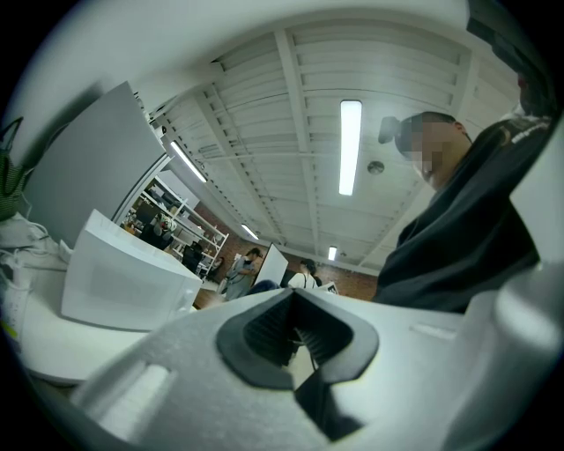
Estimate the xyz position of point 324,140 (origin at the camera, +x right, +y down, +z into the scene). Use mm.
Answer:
(512, -1134, 1602)

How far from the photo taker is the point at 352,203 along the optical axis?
2411 mm

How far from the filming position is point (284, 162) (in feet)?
7.180

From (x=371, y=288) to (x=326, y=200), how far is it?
13.119 ft

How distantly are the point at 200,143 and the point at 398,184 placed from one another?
382.9 centimetres

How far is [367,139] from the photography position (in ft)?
4.427

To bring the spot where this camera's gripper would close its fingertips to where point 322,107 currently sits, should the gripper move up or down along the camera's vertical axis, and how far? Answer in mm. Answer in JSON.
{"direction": "up", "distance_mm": 1420}

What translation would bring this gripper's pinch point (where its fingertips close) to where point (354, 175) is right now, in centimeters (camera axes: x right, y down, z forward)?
(79.9, -62.7, 133.0)

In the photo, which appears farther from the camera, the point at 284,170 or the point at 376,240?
the point at 376,240

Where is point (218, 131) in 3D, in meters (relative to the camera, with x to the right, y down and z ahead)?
(-1.176, -1.576, 1.858)

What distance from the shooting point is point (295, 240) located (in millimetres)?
5177

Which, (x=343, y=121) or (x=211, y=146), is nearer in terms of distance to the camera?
(x=343, y=121)

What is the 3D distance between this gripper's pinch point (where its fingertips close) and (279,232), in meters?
4.783

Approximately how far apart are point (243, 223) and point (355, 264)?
14.857 ft

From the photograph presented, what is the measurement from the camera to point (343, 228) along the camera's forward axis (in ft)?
10.834

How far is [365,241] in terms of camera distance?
341.8 cm

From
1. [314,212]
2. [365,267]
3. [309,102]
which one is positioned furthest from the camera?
[365,267]

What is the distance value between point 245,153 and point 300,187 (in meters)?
1.237

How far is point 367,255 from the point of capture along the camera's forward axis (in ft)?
11.895

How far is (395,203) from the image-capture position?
1977 mm

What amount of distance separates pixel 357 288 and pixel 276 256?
379.1cm

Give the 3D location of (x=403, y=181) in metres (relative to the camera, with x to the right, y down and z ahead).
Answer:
(1.758, -0.635, 1.589)

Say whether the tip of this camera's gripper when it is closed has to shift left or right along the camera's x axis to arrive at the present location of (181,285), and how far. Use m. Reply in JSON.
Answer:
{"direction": "left", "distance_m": 0.390}

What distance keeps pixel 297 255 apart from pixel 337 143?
4.306 metres

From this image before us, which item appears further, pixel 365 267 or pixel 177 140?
pixel 365 267

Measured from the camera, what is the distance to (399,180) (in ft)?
5.236

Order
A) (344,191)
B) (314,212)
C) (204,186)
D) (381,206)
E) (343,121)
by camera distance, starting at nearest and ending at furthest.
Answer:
(343,121), (344,191), (381,206), (314,212), (204,186)
